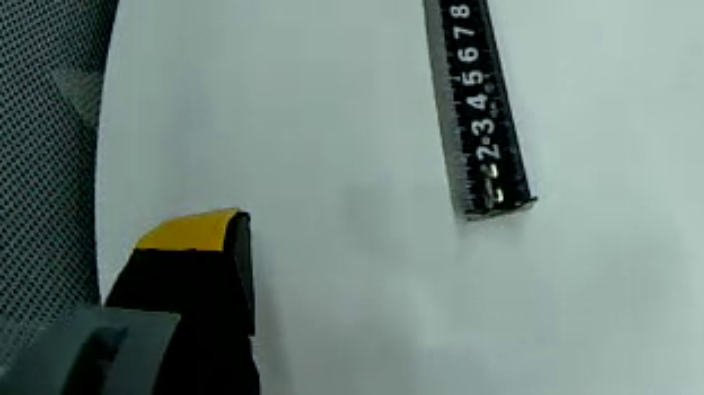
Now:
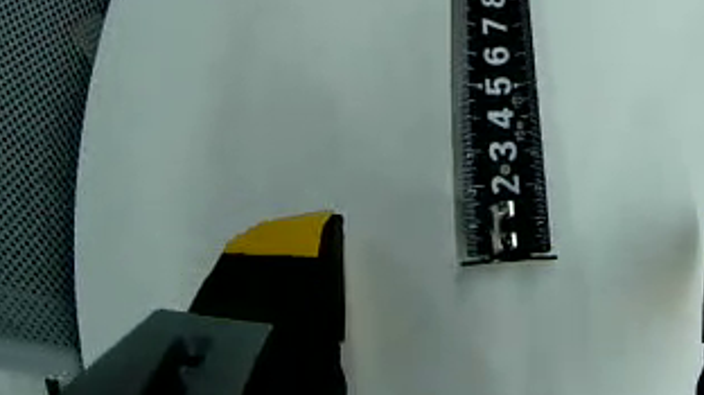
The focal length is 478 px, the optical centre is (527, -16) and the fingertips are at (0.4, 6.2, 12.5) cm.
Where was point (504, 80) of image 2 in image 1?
[476, 72]
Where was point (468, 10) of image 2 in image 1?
[441, 20]
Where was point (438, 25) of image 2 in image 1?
[414, 38]
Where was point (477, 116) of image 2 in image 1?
[459, 101]
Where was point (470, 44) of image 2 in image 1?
[447, 46]
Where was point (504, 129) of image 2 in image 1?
[482, 111]
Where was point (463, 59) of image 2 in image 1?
[443, 59]
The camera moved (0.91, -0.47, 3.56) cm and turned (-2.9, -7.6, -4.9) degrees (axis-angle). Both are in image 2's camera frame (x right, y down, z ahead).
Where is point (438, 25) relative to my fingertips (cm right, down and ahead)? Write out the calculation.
Same point in image 1: (414, 38)
Lens distortion: small
Without the rotation = (414, 38) rotated by (2.9, 7.6, 4.9) degrees = (476, 6)
Parallax in x = 476 - 438 = 38 px
Pixels from centre = 476 - 527 = -51 px
Depth = (focal length * move right - pixels from centre * move ahead) / parallax = (478 * 0.91 - (-51) * 3.56) / 38 = (434.98 - (-181.56)) / 38 = 616.54 / 38 = 16.2 cm
Right of the camera = (x - centre x) * depth / focal length = (438 - 527) * 16.2 / 478 = -3.0 cm
Down from the camera = (y - centre y) * depth / focal length = (25 - (-16)) * 16.2 / 478 = 1.4 cm
From the fingertips = (right, down, depth) - fingertips = (-3.0, 1.4, 16.2) - (0.4, 6.2, 12.5) = (-3.4, -4.8, 3.7) cm
Is that point where the fingertips would close? no
